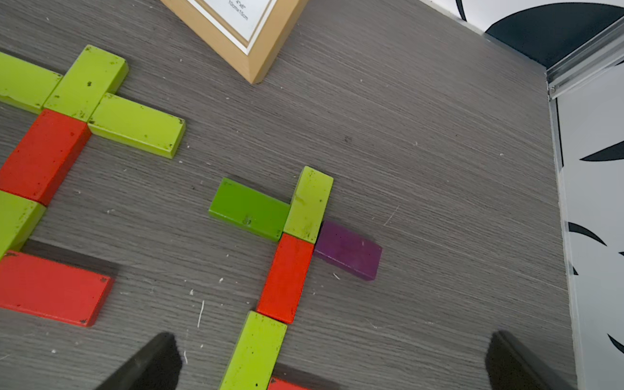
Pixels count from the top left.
- estimated depth of point 590,154: 42 cm
- point-to-point distance point 198,371–point 275,275: 8 cm
- point 427,307 range from camera: 30 cm
- farther-by point 425,7 vs point 275,275: 17 cm
- point 345,382 z-depth: 26 cm
- point 198,371 z-depth: 24 cm
- depth to point 6,27: 27 cm
